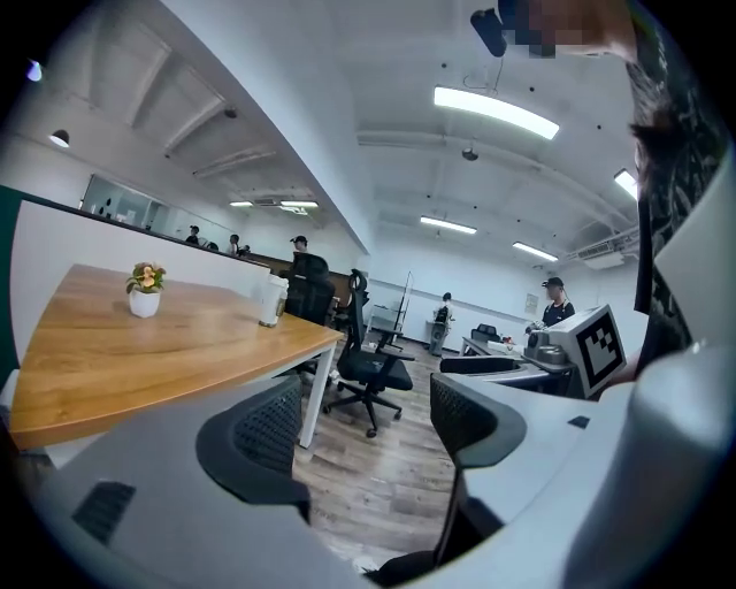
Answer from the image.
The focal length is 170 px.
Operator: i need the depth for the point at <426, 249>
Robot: 493.9 cm
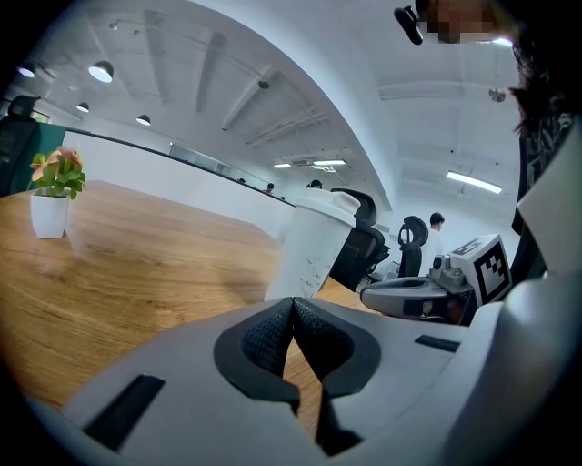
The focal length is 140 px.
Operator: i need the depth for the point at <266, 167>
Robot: 614.4 cm
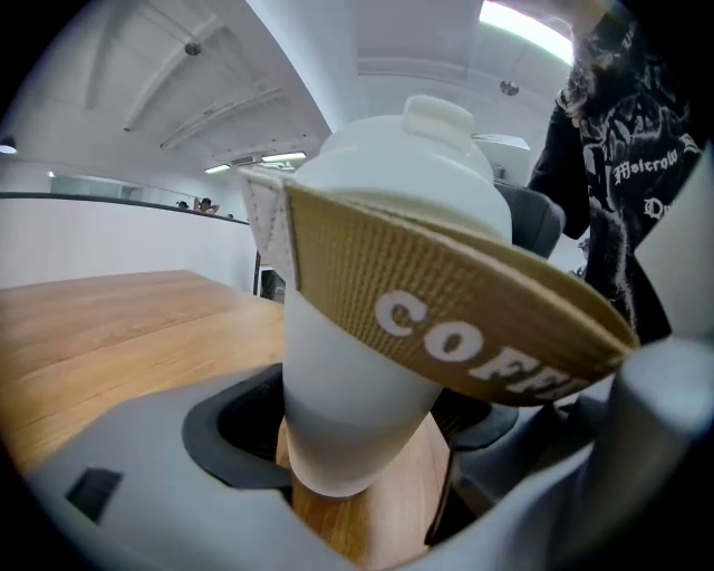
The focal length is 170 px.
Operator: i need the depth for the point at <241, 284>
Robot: 87.9 cm
